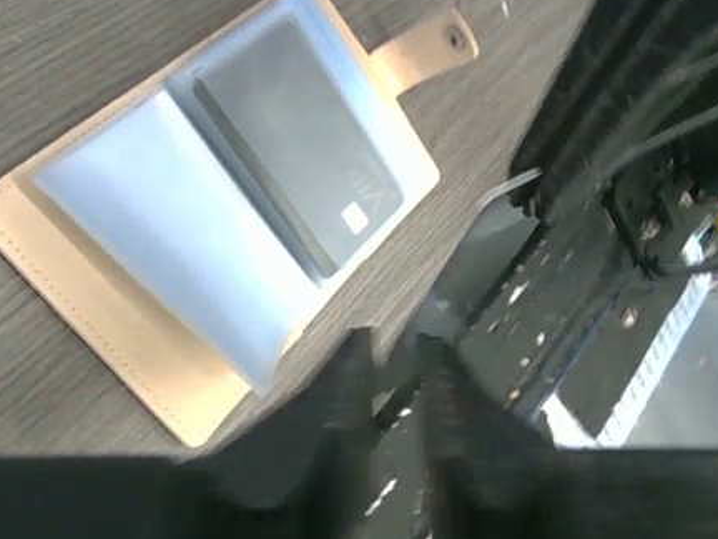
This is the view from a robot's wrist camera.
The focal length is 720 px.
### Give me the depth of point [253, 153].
25.8 centimetres

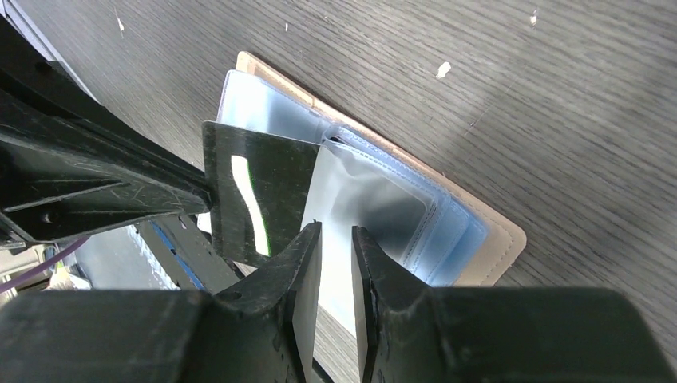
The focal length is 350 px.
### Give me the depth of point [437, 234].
13.0 centimetres

